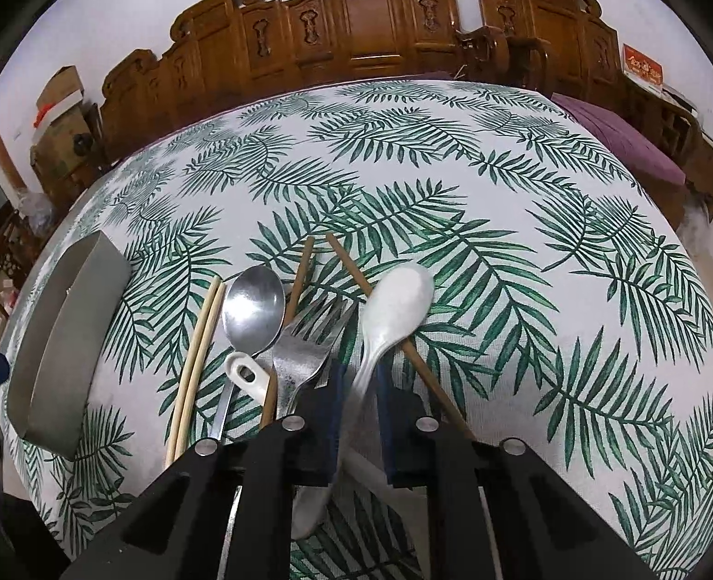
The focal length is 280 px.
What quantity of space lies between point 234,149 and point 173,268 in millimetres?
231

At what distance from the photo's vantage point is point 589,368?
0.108 m

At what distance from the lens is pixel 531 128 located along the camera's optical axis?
273mm

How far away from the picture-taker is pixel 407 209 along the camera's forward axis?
0.198 meters

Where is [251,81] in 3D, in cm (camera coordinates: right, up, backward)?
(-47.5, 94.3, -96.2)

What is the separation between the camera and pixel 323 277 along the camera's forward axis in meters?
0.171

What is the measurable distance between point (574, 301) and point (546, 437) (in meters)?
0.083

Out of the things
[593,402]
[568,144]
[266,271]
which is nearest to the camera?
[593,402]

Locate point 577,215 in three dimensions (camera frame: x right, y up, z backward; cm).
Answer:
(17.9, 6.2, -17.3)

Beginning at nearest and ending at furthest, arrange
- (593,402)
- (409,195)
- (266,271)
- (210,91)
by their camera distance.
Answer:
(593,402)
(266,271)
(409,195)
(210,91)

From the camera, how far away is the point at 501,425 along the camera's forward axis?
4.14 inches

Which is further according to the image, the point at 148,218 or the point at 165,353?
the point at 148,218

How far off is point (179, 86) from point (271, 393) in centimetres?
164.4

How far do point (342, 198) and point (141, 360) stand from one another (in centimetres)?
19.8

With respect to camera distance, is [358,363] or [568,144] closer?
[358,363]

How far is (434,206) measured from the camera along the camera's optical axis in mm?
195

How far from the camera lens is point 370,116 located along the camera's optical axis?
326 mm

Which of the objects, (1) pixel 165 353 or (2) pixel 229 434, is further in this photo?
(1) pixel 165 353

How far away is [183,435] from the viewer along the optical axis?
0.121m

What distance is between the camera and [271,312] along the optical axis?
0.143 m

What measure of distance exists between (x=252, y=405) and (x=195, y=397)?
4.0 centimetres

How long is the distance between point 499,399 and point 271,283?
0.130 meters

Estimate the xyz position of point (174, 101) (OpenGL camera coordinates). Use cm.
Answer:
(-96.3, 100.9, -101.8)
